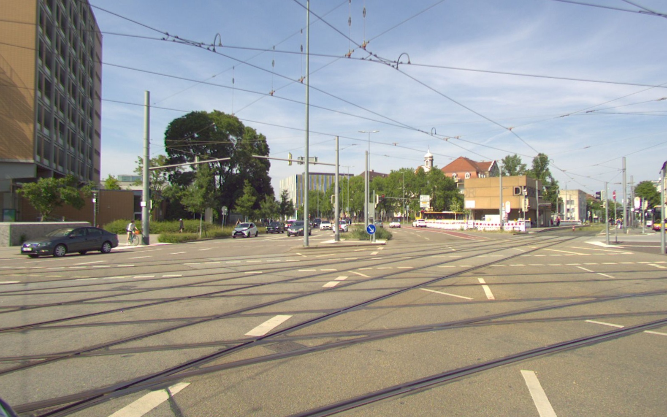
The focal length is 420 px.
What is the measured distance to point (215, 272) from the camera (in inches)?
475

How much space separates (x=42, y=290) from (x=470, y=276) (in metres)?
9.84

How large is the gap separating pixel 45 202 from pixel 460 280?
48.2m

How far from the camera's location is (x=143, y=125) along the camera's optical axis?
101 ft

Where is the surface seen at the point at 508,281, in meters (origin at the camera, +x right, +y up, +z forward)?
(4.12, -1.67, 9.85)

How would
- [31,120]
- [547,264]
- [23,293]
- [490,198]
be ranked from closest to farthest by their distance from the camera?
[23,293] → [547,264] → [31,120] → [490,198]

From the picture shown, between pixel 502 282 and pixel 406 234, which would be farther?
pixel 406 234

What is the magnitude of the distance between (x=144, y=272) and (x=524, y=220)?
5342 cm

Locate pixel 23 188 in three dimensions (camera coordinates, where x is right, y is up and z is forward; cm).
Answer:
(-3535, 224, 4866)

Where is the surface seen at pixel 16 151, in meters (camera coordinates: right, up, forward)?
(-33.63, 5.85, 45.20)

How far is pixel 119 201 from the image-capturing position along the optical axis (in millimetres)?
52859

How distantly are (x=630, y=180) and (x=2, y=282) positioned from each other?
153 ft

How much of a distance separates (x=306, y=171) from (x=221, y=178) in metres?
50.9

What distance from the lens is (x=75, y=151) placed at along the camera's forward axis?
65.5m

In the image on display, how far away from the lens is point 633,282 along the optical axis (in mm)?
9634

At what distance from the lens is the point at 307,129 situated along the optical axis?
74.3 ft

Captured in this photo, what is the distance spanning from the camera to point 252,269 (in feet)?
41.7

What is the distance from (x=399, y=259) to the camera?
15593 millimetres

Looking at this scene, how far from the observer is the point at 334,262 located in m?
14.6

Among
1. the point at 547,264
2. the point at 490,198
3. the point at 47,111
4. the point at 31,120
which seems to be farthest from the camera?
the point at 490,198

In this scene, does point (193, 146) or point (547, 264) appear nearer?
point (547, 264)

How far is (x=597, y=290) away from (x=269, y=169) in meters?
66.0

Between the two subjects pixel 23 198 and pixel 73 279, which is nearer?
pixel 73 279
